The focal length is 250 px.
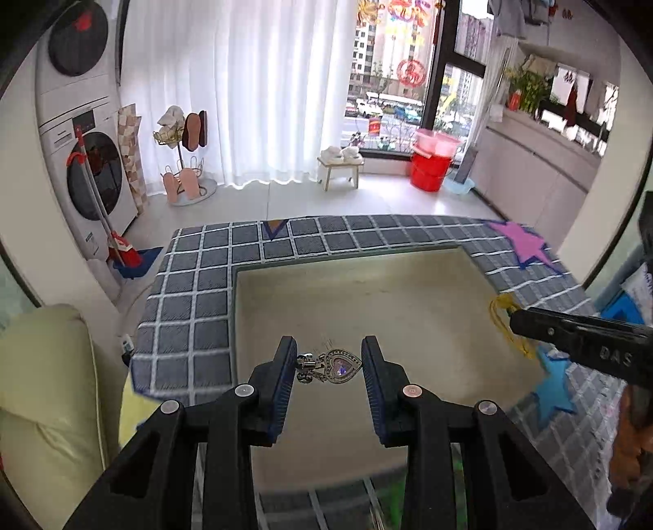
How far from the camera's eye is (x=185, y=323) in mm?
232

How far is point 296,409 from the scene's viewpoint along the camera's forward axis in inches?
7.24

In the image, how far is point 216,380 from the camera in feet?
0.645

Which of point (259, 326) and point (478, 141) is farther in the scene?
point (478, 141)

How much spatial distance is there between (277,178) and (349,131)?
25.94 inches

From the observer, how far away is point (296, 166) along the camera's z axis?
1.665 m

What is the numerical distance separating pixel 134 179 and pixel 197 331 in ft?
5.398

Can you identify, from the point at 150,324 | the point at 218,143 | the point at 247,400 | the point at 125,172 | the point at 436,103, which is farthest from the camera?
the point at 436,103

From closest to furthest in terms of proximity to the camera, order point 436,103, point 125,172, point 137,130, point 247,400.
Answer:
point 247,400 < point 137,130 < point 125,172 < point 436,103

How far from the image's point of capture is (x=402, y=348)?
0.231 meters

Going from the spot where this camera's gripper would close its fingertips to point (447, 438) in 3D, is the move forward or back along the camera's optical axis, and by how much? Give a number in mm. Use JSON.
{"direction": "back", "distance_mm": 80}

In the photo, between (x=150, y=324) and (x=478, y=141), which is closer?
(x=150, y=324)

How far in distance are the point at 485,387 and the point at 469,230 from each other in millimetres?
300

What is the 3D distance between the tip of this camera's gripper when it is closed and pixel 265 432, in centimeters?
7.2

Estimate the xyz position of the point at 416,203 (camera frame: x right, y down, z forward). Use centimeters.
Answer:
(61.2, -53.0, 163.5)

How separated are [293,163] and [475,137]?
154.0cm

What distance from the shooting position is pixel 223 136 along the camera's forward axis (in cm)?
136.9

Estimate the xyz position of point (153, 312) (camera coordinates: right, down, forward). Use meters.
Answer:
(-0.198, 0.038, 0.233)

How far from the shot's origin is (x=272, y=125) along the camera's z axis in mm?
1397

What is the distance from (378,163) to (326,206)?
708 millimetres

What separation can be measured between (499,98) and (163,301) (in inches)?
94.48

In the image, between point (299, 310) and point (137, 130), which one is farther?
point (137, 130)

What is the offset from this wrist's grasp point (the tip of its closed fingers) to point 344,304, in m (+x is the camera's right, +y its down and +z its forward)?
(0.016, -0.008, 0.135)

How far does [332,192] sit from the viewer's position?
1626 mm

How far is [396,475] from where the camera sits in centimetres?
14.9

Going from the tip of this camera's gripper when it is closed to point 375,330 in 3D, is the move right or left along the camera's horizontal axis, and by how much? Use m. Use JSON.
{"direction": "right", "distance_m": 0.047}

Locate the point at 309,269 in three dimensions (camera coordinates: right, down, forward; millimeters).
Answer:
(-21, -10, 270)
